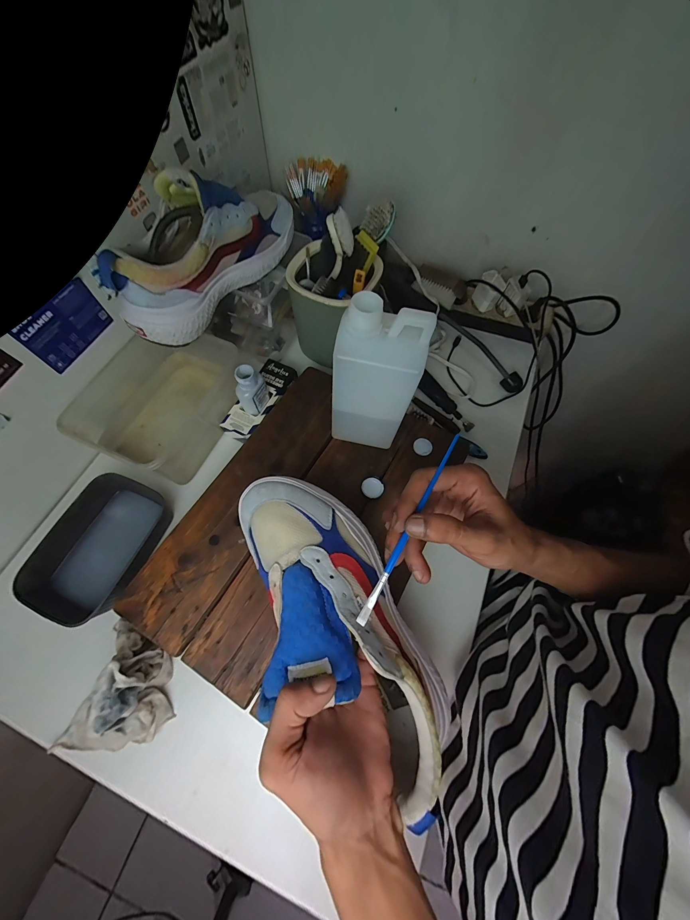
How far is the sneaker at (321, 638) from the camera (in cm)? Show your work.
Edge pixels: (247, 486), (418, 834)
Real size parallel to the image plane: about 33.6 cm
Size in pixels = sqrt((418 - 247)^2 + (834 - 486)^2) = 388 px
Focal length: about 310 px
Depth = focal length * real size / size in pixels = 310 * 33.6 / 388 = 26.8 cm
